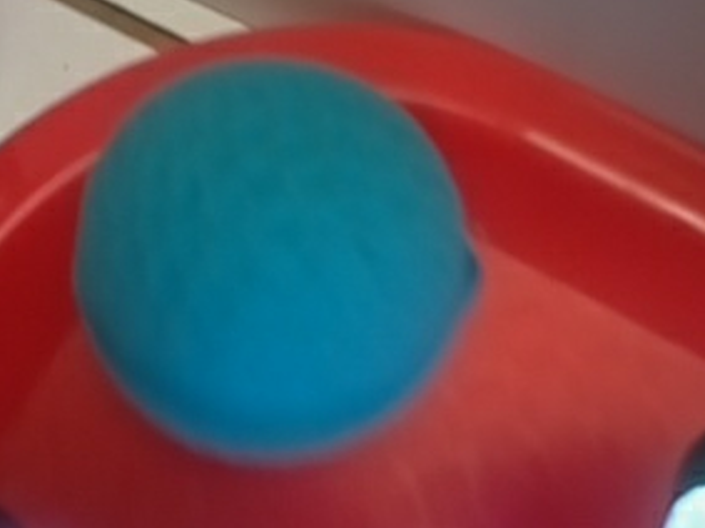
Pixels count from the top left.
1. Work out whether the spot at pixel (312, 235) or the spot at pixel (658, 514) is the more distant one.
The spot at pixel (658, 514)
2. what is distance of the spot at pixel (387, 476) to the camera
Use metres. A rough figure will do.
0.10 m
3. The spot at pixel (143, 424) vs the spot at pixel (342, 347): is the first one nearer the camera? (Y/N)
N
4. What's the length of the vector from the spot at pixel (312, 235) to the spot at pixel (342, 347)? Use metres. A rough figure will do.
0.01 m
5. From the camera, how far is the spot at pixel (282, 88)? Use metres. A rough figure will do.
0.08 m
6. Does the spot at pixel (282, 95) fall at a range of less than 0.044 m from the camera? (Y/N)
N
